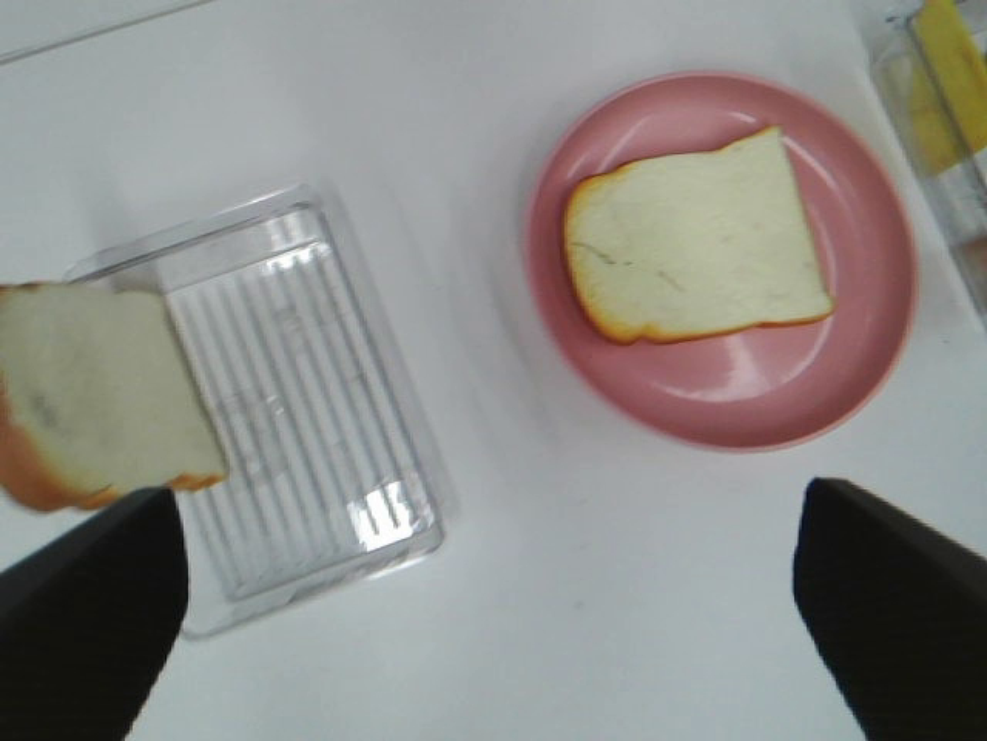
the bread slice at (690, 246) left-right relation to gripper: right
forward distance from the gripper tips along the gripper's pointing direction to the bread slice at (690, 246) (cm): 29.8
